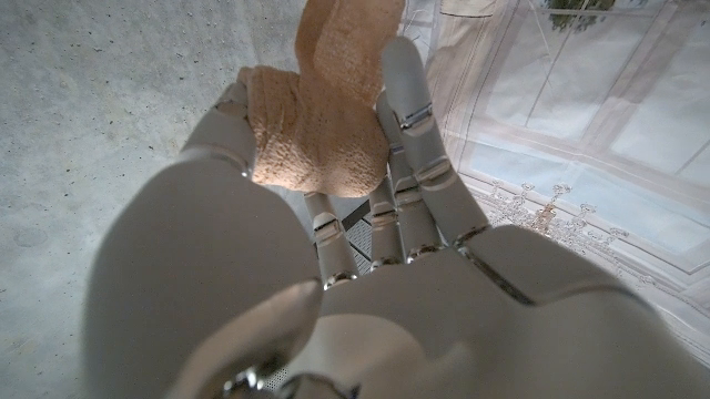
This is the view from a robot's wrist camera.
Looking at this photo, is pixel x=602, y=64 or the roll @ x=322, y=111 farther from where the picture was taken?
pixel x=602, y=64
